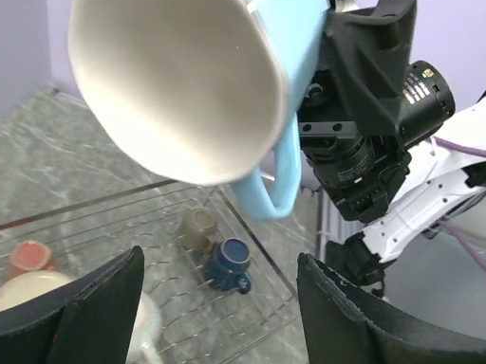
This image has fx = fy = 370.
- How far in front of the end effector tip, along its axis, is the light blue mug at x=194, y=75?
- Approximately 3.5 cm.
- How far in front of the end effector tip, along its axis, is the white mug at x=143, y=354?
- Approximately 8.0 cm.
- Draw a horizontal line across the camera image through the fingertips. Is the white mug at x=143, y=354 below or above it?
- Below.
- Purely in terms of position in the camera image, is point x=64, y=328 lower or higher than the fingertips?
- Lower.
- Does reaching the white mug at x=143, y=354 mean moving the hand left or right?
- Left.
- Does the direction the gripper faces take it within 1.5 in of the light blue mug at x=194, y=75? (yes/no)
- No.
